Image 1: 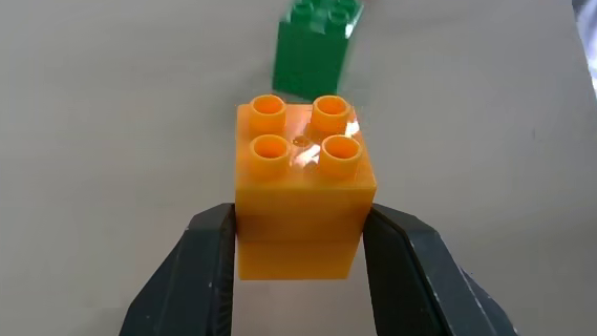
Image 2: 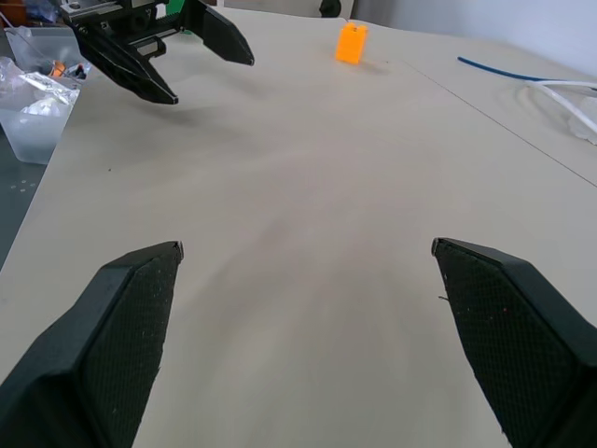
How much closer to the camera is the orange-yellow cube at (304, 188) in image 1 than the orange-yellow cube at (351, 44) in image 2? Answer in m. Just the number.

0.381

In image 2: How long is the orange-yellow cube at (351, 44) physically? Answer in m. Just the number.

0.049

